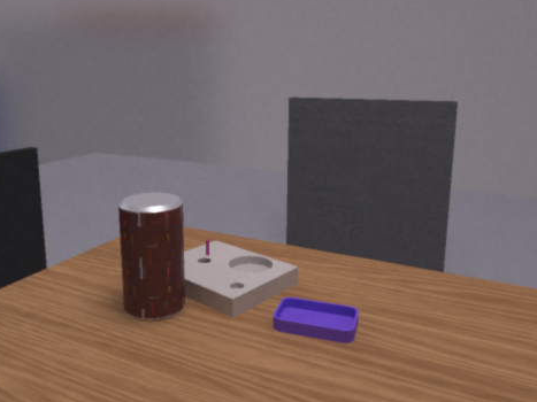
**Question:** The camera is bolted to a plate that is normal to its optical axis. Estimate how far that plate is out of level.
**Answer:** 75°

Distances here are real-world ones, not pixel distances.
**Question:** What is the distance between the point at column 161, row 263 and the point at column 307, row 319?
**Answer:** 16.0 centimetres

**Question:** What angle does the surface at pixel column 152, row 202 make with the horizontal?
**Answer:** 1°

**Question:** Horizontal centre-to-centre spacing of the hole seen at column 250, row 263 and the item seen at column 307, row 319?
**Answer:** 12.3 centimetres

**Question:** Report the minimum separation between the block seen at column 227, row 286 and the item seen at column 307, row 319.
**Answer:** 2.7 centimetres

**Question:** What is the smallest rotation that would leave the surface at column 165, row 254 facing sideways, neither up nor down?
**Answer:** 0°

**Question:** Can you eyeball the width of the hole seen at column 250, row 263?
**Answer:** 5.4 centimetres

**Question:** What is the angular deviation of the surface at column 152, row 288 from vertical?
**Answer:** 0°

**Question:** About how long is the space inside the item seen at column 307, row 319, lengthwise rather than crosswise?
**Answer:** 7.5 centimetres

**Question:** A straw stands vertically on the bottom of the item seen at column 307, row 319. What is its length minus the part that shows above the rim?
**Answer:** 1.1 centimetres

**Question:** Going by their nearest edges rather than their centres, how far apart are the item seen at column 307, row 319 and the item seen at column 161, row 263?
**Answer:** 9.8 centimetres

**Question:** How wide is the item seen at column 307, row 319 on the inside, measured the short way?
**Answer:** 4.8 centimetres

